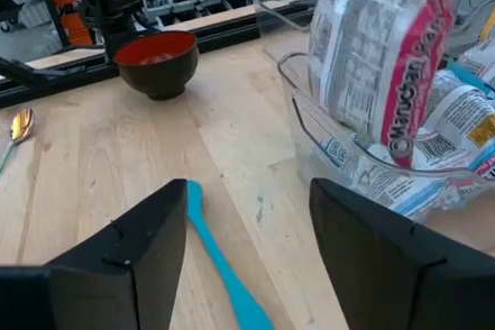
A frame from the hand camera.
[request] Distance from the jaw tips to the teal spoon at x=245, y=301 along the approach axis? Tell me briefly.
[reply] Looks like 8.7 centimeters.
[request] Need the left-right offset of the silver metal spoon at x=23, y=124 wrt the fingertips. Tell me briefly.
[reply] From here, 26.1 centimeters left.
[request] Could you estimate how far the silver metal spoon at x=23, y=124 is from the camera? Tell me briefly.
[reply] Looks like 47.5 centimeters.
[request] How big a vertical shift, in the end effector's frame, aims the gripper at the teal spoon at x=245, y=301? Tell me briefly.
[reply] Just 13.3 centimeters down.
